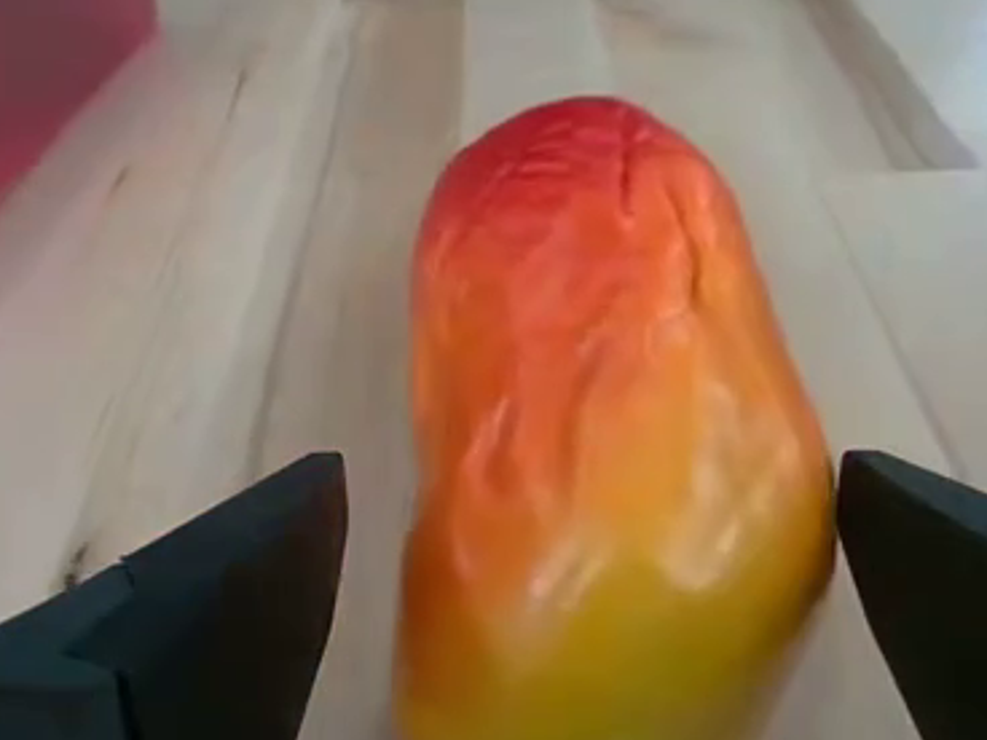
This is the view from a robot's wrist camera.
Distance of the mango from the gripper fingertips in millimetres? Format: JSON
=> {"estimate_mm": 18}
